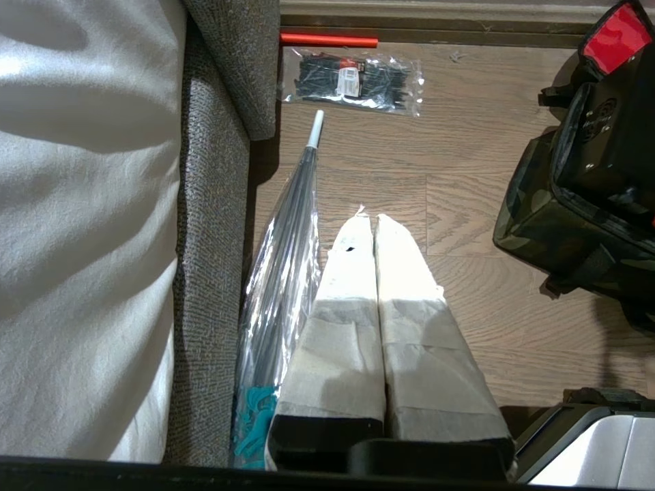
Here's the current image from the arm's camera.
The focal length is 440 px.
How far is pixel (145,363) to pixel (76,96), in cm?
About 16.4 cm
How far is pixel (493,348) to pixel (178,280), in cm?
About 48.3 cm
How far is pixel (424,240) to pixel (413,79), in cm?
About 27.6 cm
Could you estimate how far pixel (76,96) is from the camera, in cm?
About 21.3 cm
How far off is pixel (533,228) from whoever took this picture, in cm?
About 60.1 cm
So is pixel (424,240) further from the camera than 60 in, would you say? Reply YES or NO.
NO
